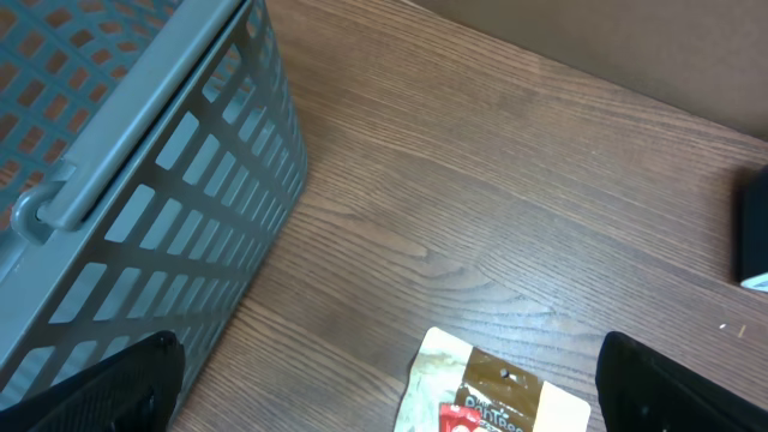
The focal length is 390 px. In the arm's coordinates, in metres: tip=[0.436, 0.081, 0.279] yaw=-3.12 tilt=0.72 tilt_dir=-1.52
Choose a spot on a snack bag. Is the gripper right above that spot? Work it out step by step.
Snack bag: pixel (460, 377)
Going straight down, the gripper lands at: (390, 332)
Offset right in the picture ≈ 0.063 m
Offset up in the picture ≈ -0.038 m
Picture right, in the arm's axes = (cos(yaw), sin(yaw)) = (cos(-3.12), sin(-3.12)) = (-1.000, -0.022)
Picture up, in the arm's axes = (-sin(yaw), cos(yaw)) = (0.022, -1.000)
Move = offset right × picture right + offset up × picture up = 0.063 × (-1.000, -0.022) + (-0.038) × (0.022, -1.000) = (-0.064, 0.037) m
Target = tip + move = (0.436, 0.081) + (-0.064, 0.037) = (0.372, 0.118) m
Distance to move = √((-0.064)² + 0.037²) = 0.074 m
Lined up (within 0.02 m)? 0.074 ≥ 0.02, so no
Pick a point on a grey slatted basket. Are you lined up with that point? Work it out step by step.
Grey slatted basket: pixel (148, 222)
Going straight down, the gripper lands at: (390, 332)
Offset right in the picture ≈ -0.108 m
Offset up in the picture ≈ 0.050 m
Picture right, in the arm's axes = (cos(yaw), sin(yaw)) = (cos(-3.12), sin(-3.12)) = (-1.000, -0.022)
Picture up, in the arm's axes = (-sin(yaw), cos(yaw)) = (0.022, -1.000)
Move = offset right × picture right + offset up × picture up = -0.108 × (-1.000, -0.022) + 0.050 × (0.022, -1.000) = (0.109, -0.048) m
Target = tip + move = (0.436, 0.081) + (0.109, -0.048) = (0.545, 0.033) m
Distance to move = √(0.109² + (-0.048)²) = 0.119 m
Lined up (within 0.02 m)? 0.119 ≥ 0.02, so no
